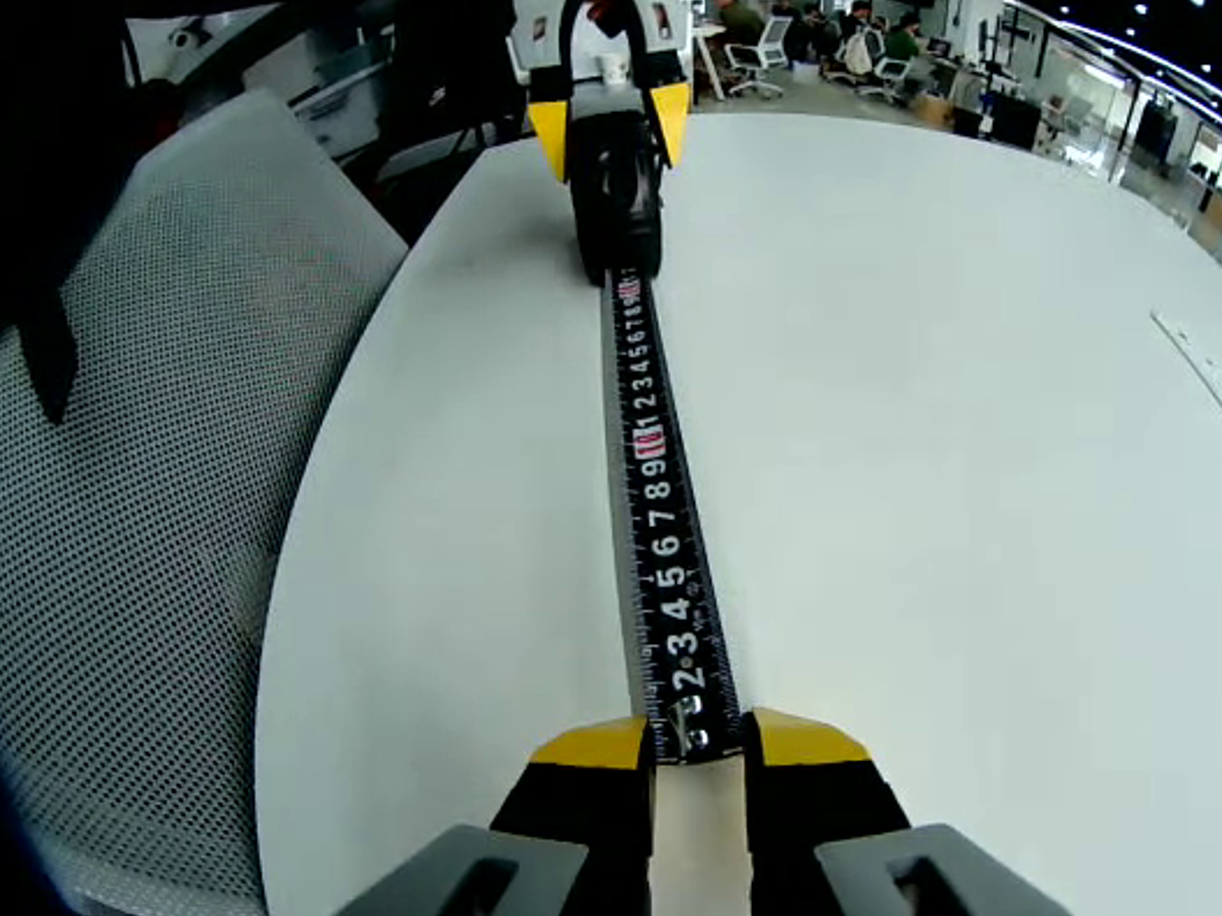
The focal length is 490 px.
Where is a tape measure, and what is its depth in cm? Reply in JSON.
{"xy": [675, 636], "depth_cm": 12.6}
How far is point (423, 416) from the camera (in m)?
0.199
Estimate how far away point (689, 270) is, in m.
0.251
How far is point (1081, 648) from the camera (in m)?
0.125
